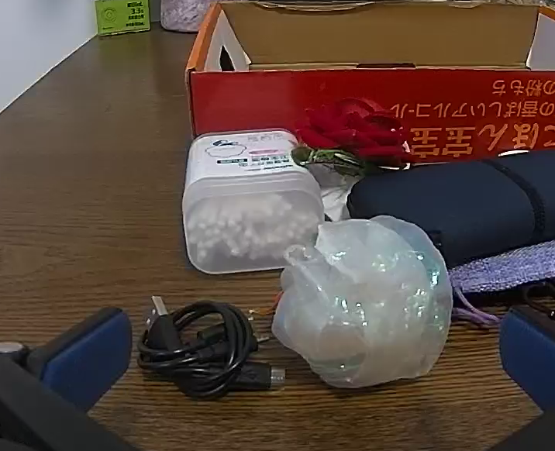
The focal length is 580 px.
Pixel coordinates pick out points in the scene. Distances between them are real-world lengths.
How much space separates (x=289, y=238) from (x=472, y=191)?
0.282 ft

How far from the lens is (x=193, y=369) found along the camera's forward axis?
20.6 cm

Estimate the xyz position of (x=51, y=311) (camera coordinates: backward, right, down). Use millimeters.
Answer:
(-256, -106, 42)

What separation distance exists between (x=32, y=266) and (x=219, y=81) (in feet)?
0.47

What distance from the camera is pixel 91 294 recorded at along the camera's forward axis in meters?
0.27

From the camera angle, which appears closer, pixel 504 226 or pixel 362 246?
pixel 362 246

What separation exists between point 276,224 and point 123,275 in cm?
8.1

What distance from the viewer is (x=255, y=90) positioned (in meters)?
0.32

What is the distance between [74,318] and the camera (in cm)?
25.3

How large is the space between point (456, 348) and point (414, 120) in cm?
15.5

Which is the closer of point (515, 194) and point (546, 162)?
point (515, 194)

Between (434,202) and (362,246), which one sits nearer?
(362,246)

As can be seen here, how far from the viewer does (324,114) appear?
0.28 metres

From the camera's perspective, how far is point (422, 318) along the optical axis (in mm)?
191

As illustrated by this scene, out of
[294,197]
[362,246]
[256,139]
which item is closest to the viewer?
[362,246]

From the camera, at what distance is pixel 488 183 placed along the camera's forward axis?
0.25 meters

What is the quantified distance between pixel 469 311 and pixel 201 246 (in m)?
0.12

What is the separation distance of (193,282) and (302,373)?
0.08m

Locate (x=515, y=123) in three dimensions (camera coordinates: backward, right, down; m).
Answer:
(-0.337, 0.149, -0.062)

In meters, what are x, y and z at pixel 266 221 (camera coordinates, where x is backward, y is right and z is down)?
(-0.264, -0.005, -0.002)

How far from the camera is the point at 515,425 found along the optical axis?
0.631 feet

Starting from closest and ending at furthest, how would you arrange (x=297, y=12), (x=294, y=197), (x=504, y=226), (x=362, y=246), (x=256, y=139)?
(x=362, y=246) → (x=504, y=226) → (x=294, y=197) → (x=256, y=139) → (x=297, y=12)

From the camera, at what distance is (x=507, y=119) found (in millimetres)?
336
